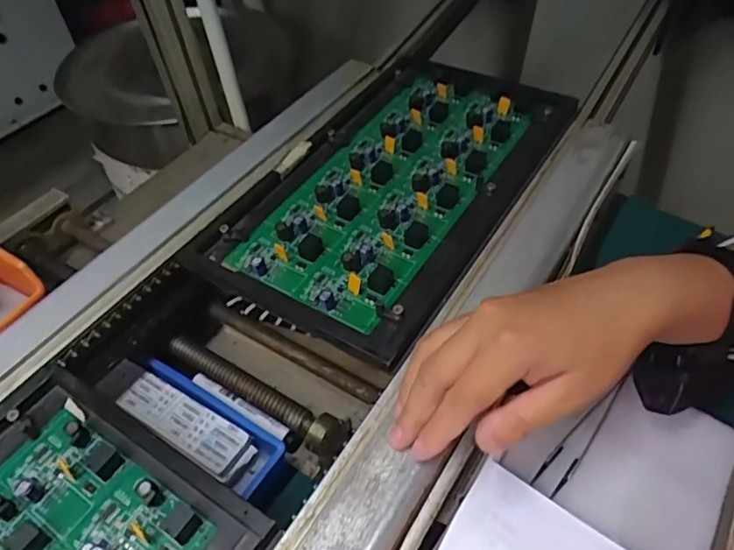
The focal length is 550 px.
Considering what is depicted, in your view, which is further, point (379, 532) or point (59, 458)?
point (59, 458)

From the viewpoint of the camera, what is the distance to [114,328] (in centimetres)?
39.7

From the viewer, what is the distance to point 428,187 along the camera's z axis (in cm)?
45.5

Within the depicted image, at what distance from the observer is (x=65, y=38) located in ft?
8.033

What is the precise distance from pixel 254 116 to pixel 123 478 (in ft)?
3.253

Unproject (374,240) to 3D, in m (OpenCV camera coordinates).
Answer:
(0.006, -0.027, 0.418)

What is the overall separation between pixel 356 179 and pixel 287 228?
0.081 m

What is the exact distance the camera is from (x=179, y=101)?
72.8 cm

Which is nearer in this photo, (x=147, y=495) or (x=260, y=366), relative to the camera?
(x=147, y=495)

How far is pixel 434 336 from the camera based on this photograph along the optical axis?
0.291m

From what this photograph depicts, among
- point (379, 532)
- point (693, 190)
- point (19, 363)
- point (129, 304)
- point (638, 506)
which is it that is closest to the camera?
point (379, 532)

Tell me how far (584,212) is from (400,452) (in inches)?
9.26

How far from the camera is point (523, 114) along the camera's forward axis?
517 millimetres

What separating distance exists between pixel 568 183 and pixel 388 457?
26.2 centimetres

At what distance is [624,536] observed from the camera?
0.297 metres

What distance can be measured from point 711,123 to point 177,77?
2.864 feet

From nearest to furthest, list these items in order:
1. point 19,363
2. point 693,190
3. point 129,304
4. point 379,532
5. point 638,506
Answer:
point 379,532
point 638,506
point 19,363
point 129,304
point 693,190

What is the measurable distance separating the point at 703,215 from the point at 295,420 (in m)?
1.122

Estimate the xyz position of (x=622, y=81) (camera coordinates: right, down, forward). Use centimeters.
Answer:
(24.3, -18.3, 51.8)

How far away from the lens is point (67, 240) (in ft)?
1.936

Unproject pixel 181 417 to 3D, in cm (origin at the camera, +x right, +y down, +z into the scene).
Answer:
(-14.0, 10.8, 41.3)

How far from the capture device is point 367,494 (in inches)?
10.96

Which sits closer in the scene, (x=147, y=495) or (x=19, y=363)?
(x=147, y=495)
